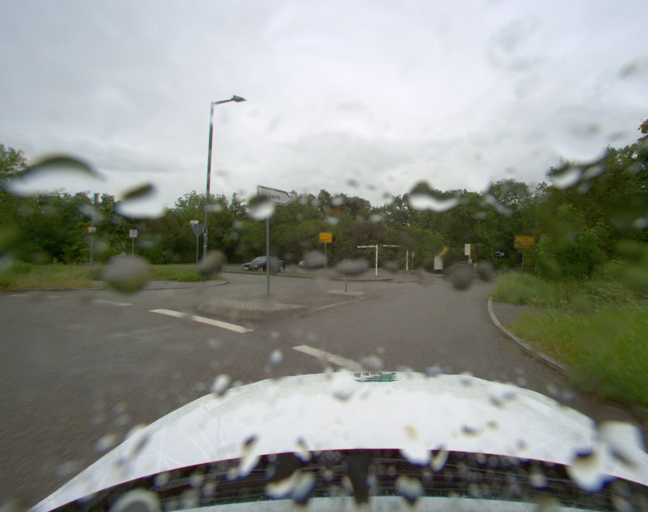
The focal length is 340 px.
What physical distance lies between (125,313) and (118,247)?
3997 centimetres

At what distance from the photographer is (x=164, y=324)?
675cm

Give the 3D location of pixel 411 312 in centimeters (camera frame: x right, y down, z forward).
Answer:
(226, 140, 833)

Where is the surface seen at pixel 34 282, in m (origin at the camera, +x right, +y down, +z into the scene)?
(-8.92, 0.79, 11.76)

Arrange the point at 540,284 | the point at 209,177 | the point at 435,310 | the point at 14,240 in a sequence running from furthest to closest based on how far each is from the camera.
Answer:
the point at 14,240 > the point at 209,177 > the point at 540,284 > the point at 435,310

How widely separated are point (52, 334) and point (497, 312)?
9.24 metres

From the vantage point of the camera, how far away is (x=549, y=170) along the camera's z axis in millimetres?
15408

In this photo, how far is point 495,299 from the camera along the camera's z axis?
1085cm

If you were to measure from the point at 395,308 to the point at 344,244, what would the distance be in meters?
32.6

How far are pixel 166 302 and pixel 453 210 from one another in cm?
5845

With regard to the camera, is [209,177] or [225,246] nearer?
[209,177]

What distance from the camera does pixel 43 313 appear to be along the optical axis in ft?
25.4

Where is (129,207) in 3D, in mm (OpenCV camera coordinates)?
(-23575, -5920, 44529)

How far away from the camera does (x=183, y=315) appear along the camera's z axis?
24.0ft

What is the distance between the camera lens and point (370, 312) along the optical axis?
8046 mm

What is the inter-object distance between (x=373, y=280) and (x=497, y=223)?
63.9 meters

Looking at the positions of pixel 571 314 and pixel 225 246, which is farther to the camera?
pixel 225 246

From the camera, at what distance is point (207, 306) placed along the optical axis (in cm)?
810

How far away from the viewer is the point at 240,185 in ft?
26.0

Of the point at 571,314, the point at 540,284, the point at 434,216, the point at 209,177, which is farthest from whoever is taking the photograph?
the point at 434,216

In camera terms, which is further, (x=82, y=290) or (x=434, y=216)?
(x=434, y=216)

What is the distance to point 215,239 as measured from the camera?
147ft

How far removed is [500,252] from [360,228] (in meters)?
31.3
